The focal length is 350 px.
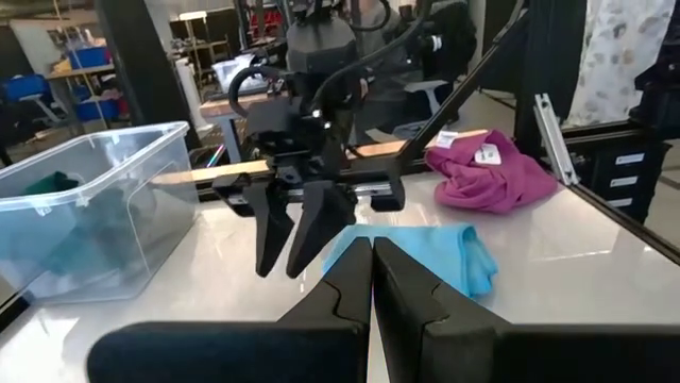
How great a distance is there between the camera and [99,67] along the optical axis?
160.10 inches

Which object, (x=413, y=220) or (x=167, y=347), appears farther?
(x=413, y=220)

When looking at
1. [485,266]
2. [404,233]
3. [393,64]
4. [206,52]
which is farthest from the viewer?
[206,52]

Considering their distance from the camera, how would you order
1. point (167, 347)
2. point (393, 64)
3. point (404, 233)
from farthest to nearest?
point (393, 64), point (404, 233), point (167, 347)

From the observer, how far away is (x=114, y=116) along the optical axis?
4.305 metres

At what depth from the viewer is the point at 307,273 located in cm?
40.1

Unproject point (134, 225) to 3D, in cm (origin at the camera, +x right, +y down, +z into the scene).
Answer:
(-24.7, 3.6, 40.6)

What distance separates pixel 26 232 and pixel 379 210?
362 mm

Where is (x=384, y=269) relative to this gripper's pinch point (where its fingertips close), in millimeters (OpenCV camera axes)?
(0, -1, -24)

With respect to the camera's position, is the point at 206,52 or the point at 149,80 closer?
the point at 149,80

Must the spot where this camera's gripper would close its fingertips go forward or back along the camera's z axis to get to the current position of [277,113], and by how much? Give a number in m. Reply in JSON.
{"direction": "forward", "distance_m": 0.165}

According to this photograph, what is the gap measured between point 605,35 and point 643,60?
275 millimetres

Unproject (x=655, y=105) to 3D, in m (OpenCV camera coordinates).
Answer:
(0.525, -0.149, 0.572)

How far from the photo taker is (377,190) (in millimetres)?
287

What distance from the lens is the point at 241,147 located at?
5.794 ft

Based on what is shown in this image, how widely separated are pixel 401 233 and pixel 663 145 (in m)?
0.525

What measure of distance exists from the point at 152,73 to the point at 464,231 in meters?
3.577

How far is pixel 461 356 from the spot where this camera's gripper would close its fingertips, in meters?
0.063

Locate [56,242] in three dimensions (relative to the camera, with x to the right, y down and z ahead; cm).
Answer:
(-30.1, 5.0, 35.9)

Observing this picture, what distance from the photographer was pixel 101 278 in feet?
1.287

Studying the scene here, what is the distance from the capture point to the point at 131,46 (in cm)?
298.9

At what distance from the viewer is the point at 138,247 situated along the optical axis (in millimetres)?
412

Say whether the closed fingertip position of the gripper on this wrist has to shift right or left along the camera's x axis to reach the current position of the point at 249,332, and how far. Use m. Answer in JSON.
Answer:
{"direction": "left", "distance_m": 0.019}

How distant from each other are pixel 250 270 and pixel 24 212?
0.230 m

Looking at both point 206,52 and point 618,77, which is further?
point 206,52

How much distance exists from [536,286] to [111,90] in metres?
5.166

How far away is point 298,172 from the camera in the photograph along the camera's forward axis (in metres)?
0.305
